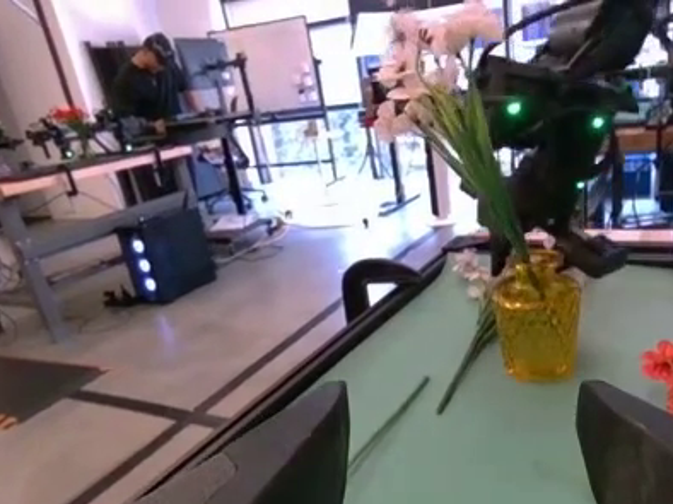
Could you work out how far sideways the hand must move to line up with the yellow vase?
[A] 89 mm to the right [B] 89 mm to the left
A
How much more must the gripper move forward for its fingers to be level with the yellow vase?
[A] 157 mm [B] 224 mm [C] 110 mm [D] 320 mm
D
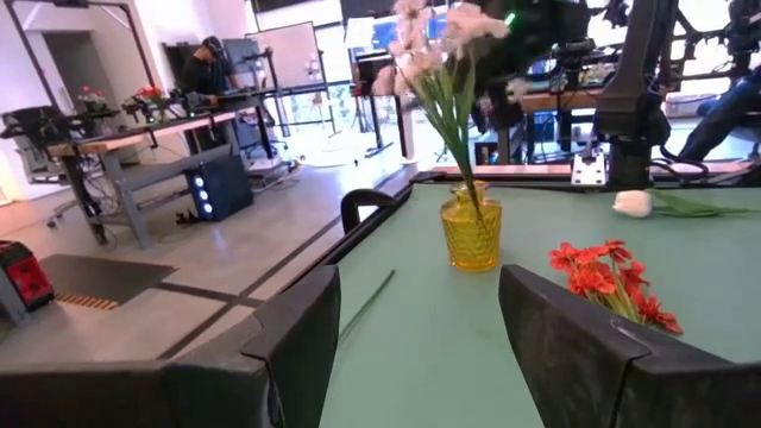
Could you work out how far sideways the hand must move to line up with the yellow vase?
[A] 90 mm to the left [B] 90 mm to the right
B
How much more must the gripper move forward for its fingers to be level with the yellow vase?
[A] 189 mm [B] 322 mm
B
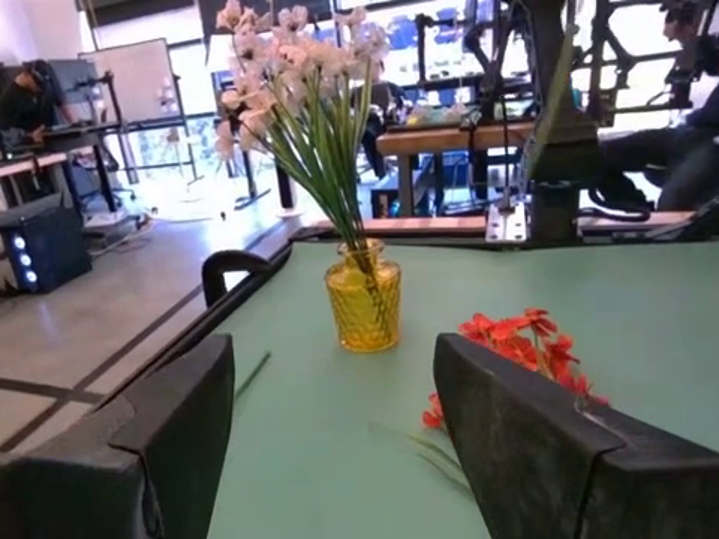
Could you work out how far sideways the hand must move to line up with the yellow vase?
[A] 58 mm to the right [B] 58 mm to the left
A
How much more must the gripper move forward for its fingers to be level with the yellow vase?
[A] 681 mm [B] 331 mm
B
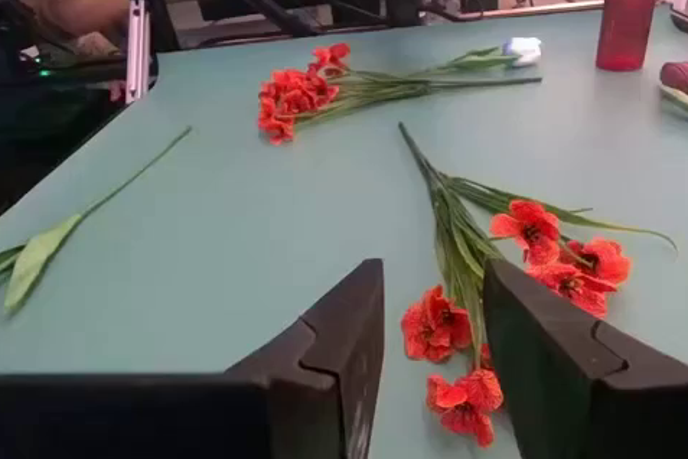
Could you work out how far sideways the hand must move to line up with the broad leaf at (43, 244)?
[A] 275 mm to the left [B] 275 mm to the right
A
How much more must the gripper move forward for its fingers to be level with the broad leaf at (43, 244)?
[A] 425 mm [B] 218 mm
B
